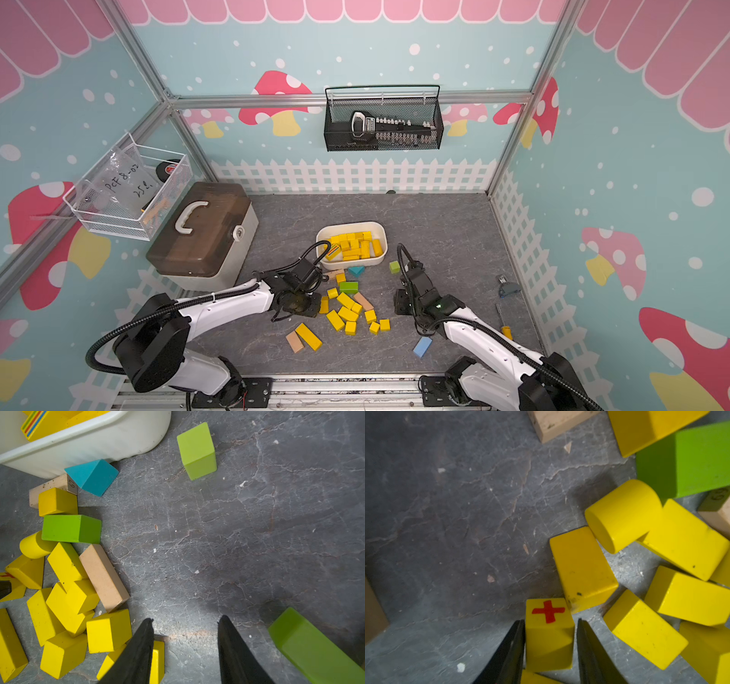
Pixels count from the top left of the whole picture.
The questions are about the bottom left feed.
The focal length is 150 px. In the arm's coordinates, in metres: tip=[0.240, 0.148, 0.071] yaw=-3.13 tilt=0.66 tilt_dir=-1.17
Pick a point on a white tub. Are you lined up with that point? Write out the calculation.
White tub: pixel (75, 456)
Going straight down, the gripper lands at: (202, 605)
Offset right in the image ≈ -0.132 m
Offset up in the image ≈ 0.149 m
Image right, in the arm's axes = (cos(yaw), sin(yaw)) = (cos(-3.13), sin(-3.13)) = (-1.000, -0.012)
Image up, in the arm's axes = (-sin(yaw), cos(yaw)) = (0.012, -1.000)
Move = offset right × image right + offset up × image up = -0.132 × (-1.000, -0.012) + 0.149 × (0.012, -1.000) = (0.134, -0.147) m
Goal = tip + move = (0.240, 0.148) + (0.134, -0.147) = (0.374, 0.001) m
Distance to move = √(0.134² + (-0.147)²) = 0.199 m
Lined up (within 0.02 m)? 0.199 ≥ 0.02, so no
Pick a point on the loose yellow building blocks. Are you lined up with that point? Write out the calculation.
Loose yellow building blocks: pixel (68, 565)
Going straight down, the gripper lands at: (202, 605)
Offset right in the image ≈ -0.164 m
Offset up in the image ≈ 0.037 m
Image right, in the arm's axes = (cos(yaw), sin(yaw)) = (cos(-3.13), sin(-3.13)) = (-1.000, -0.012)
Image up, in the arm's axes = (-sin(yaw), cos(yaw)) = (0.012, -1.000)
Move = offset right × image right + offset up × image up = -0.164 × (-1.000, -0.012) + 0.037 × (0.012, -1.000) = (0.164, -0.035) m
Goal = tip + move = (0.240, 0.148) + (0.164, -0.035) = (0.404, 0.113) m
Distance to move = √(0.164² + (-0.035)²) = 0.168 m
Lined up (within 0.02 m)? 0.168 ≥ 0.02, so no
